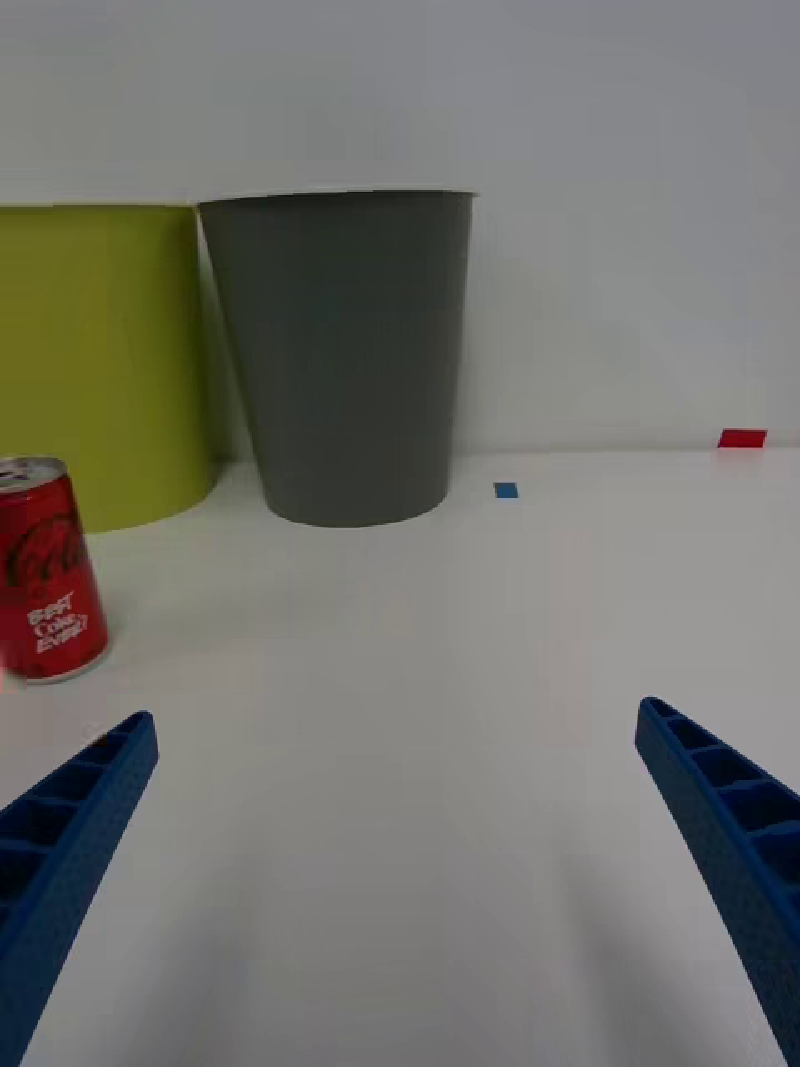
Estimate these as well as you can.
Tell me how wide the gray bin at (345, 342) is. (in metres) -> About 0.165 m, judging by the image.
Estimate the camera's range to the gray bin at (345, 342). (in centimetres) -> The gray bin at (345, 342) sits about 43.4 cm away.
